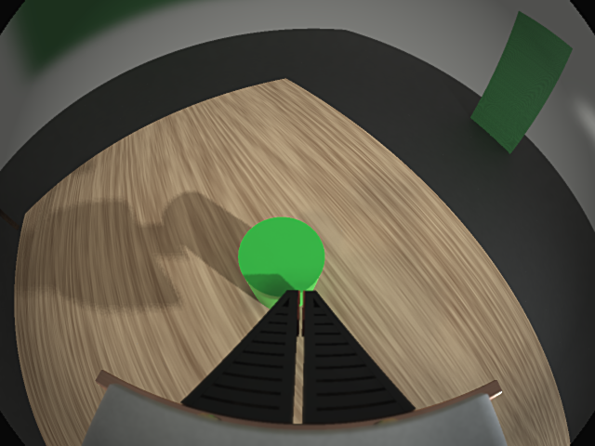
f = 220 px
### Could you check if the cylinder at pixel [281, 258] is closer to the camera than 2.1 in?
no

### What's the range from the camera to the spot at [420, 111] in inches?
Somewhere near 61.4 in.

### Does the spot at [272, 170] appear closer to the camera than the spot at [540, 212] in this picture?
yes

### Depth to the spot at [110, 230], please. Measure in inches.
I'd say 6.2 in.

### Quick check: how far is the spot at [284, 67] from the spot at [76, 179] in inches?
That's roughly 89.4 in.

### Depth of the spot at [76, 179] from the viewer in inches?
About 7.5 in.

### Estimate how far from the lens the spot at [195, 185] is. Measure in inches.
About 7.4 in.

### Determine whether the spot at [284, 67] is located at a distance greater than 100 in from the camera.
no

